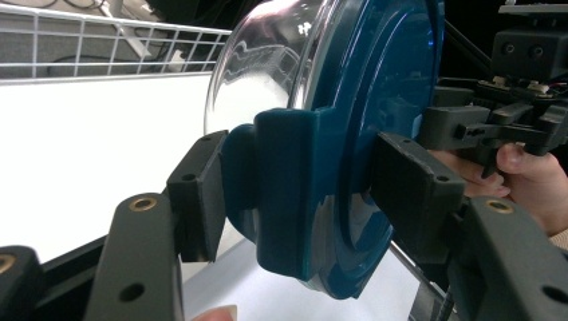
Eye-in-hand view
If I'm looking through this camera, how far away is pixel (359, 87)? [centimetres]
9.8 centimeters.

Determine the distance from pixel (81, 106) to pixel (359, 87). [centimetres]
48.6 centimeters.

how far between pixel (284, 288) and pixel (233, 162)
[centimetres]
39.2 centimeters.

